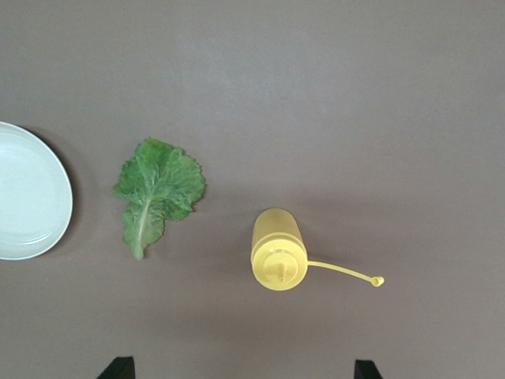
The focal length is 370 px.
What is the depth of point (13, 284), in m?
0.59
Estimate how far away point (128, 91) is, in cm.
51.8
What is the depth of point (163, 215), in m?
0.56
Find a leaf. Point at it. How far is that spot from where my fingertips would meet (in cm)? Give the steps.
Where the fingertips would meet: at (247, 368), depth ≈ 16.4 cm
Leaf: at (161, 180), depth ≈ 53.5 cm
Forward = object depth - fingertip depth = 53.5 - 16.4 = 37.1 cm
Right of the fingertips ≈ -14.8 cm
Down from the fingertips ≈ -13.5 cm
Distance = sqrt(forward^2 + right^2 + down^2) = sqrt(37.1^2 + (-14.8)^2 + (-13.5)^2) = 42.2 cm
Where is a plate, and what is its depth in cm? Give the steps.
Position in the image: (15, 185)
Edges: (17, 126), (17, 258)
Size in pixels = 258 - 126 = 132 px
Physical size ≈ 19.4 cm
Depth = focal length * physical size / size in pixels = 370 * 19.4 / 132 = 54.4 cm
